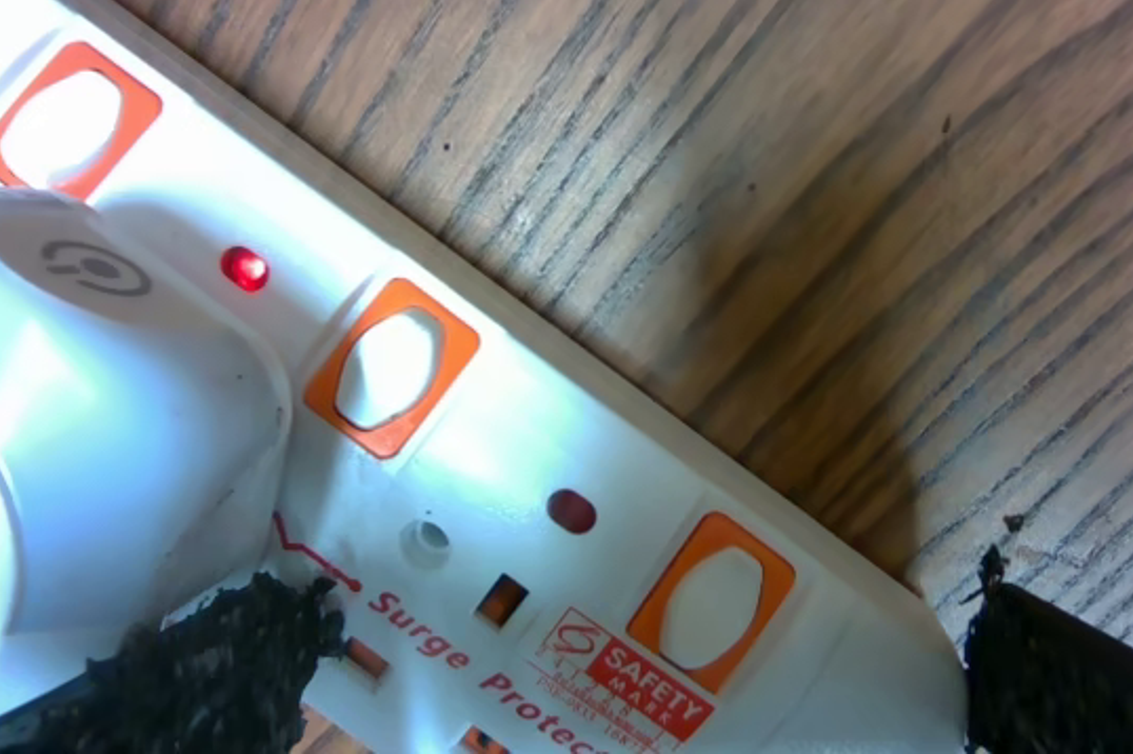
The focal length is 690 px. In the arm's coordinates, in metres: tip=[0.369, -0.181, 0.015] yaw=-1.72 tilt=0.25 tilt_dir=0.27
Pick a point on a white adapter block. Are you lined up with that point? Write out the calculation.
White adapter block: at (104, 418)
Where the gripper would land: (643, 622)
Offset right in the picture ≈ -0.049 m
Offset up in the picture ≈ 0.035 m
Picture right, in the arm's axes = (cos(yaw), sin(yaw)) = (cos(-1.72), sin(-1.72)) = (-0.149, -0.989)
Picture up, in the arm's axes = (-sin(yaw), cos(yaw)) = (0.989, -0.149)
Move = offset right × picture right + offset up × picture up = -0.049 × (-0.149, -0.989) + 0.035 × (0.989, -0.149) = (0.042, 0.043) m
Target = tip + move = (0.369, -0.181) + (0.042, 0.043) = (0.411, -0.138) m
Distance to move = √(0.042² + 0.043²) = 0.060 m
Lined up (within 0.02 m)? 0.060 ≥ 0.02, so no
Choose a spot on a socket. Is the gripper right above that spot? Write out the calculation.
Socket: at (607, 521)
Where the gripper would land: (643, 622)
Offset right in the picture ≈ -0.005 m
Offset up in the picture ≈ 0.014 m
Picture right, in the arm's axes = (cos(yaw), sin(yaw)) = (cos(-1.72), sin(-1.72)) = (-0.149, -0.989)
Picture up, in the arm's axes = (-sin(yaw), cos(yaw)) = (0.989, -0.149)
Move = offset right × picture right + offset up × picture up = -0.005 × (-0.149, -0.989) + 0.014 × (0.989, -0.149) = (0.015, 0.003) m
Target = tip + move = (0.369, -0.181) + (0.015, 0.003) = (0.384, -0.178) m
Distance to move = √(0.015² + 0.003²) = 0.015 m
Lined up (within 0.02 m)? 0.015 < 0.02, so yes
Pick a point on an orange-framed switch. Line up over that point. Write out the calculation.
Orange-framed switch: at (702, 607)
Where the gripper would land: (643, 622)
Offset right in the picture ≈ 0.008 m
Offset up in the picture ≈ 0.002 m
Picture right, in the arm's axes = (cos(yaw), sin(yaw)) = (cos(-1.72), sin(-1.72)) = (-0.149, -0.989)
Picture up, in the arm's axes = (-sin(yaw), cos(yaw)) = (0.989, -0.149)
Move = offset right × picture right + offset up × picture up = 0.008 × (-0.149, -0.989) + 0.002 × (0.989, -0.149) = (0.001, -0.008) m
Target = tip + move = (0.369, -0.181) + (0.001, -0.008) = (0.370, -0.189) m
Distance to move = √(0.001² + (-0.008)²) = 0.008 m
Lined up to begin with (within 0.02 m)? 0.008 < 0.02, so yes
